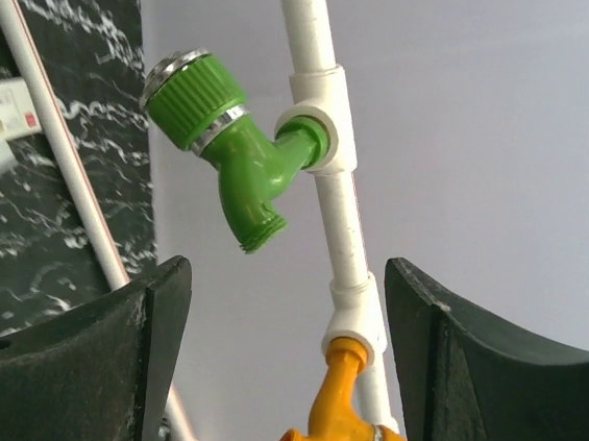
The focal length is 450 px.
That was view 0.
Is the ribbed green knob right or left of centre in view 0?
left
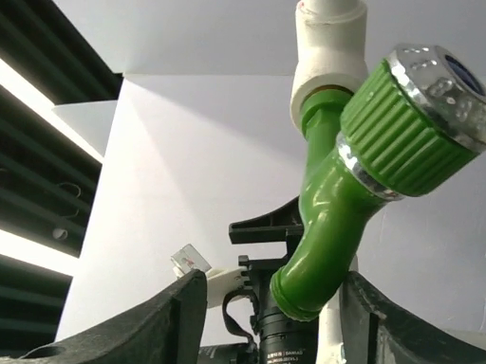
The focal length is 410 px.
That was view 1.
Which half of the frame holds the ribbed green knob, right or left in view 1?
right
